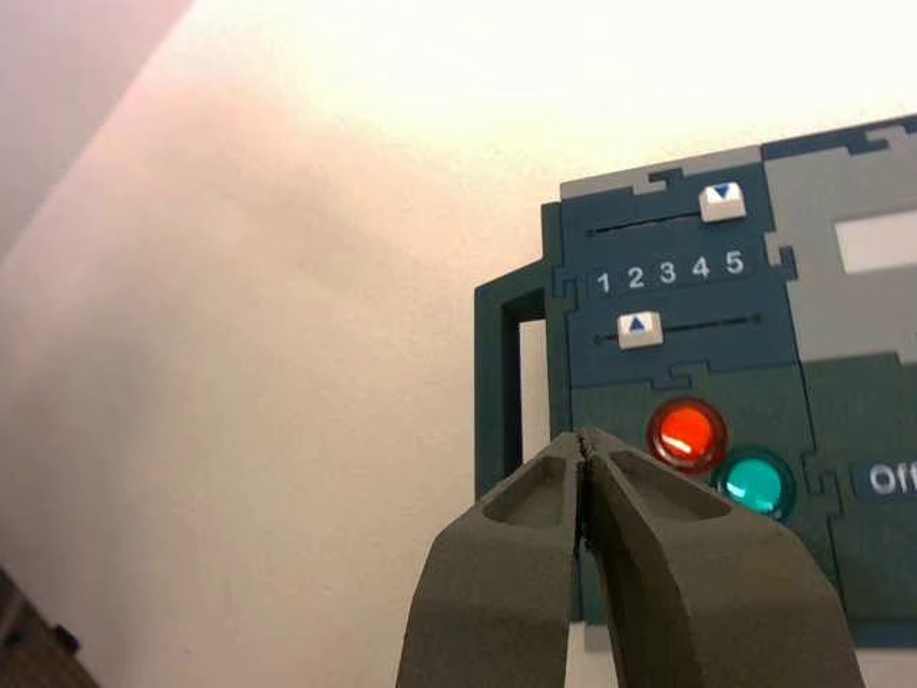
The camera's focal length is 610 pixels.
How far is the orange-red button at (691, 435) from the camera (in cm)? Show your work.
Real size ~ 3.1 cm
Opposite edges: (648, 435), (725, 435)
Size in pixels = 725 - 648 = 77 px
Depth = focal length * real size / size in pixels = 610 * 3.1 / 77 = 24.6 cm
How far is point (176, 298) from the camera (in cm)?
48.3
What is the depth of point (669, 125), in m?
0.405
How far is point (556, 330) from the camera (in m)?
0.287
